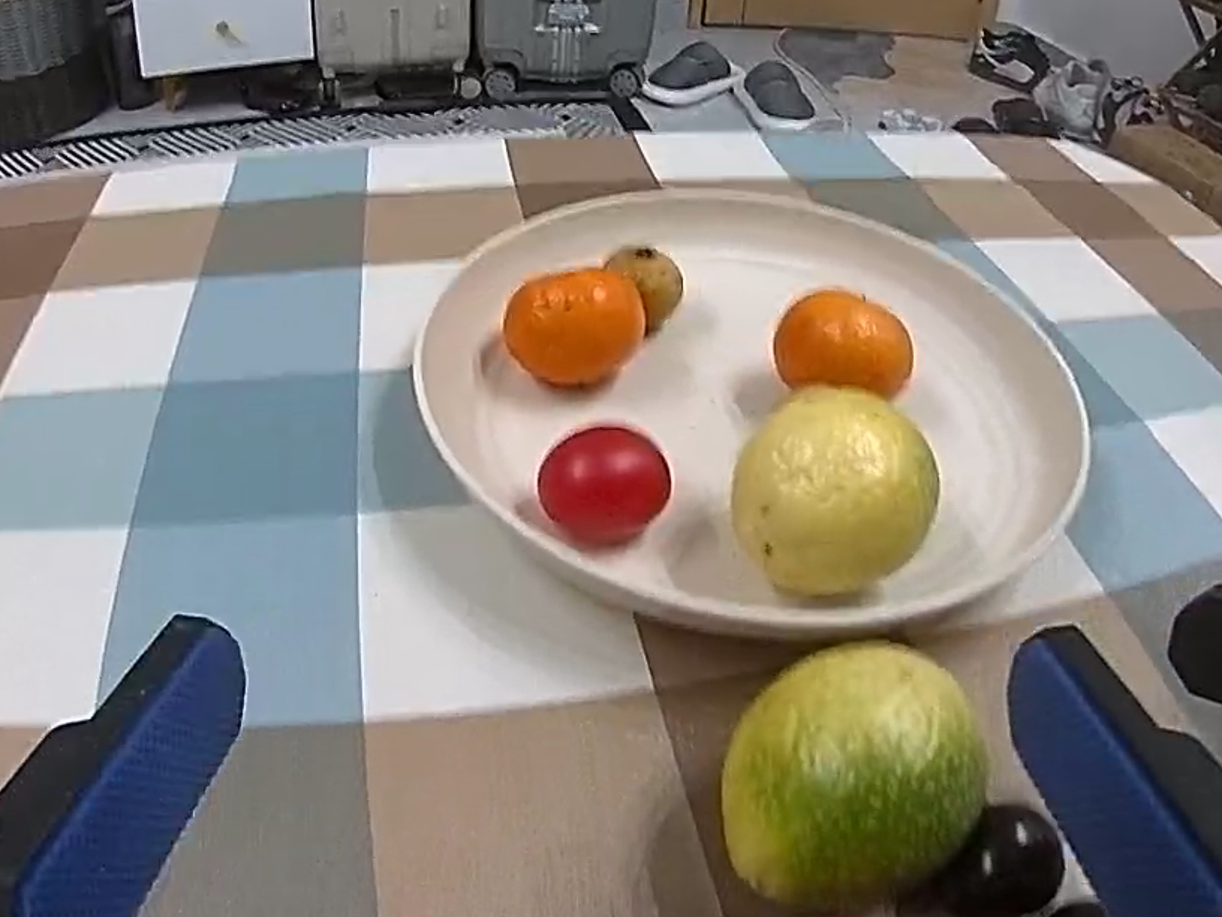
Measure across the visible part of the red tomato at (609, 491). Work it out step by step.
Actual span ≈ 3.3 cm
Opposite edges: (560, 441), (647, 529)
Apparent span = √((647 − 560)² + (529 − 441)²) = 124 px
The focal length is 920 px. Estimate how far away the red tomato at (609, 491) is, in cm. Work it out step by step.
Depth = focal length × actual span ÷ apparent span = 920 × 3.3 ÷ 124 = 24.5 cm
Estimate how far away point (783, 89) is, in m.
1.80
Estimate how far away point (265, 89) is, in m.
1.79
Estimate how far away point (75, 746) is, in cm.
7.4
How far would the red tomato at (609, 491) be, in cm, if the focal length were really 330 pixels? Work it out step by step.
Depth = focal length × actual span ÷ apparent span = 330 × 3.3 ÷ 124 = 8.8 cm
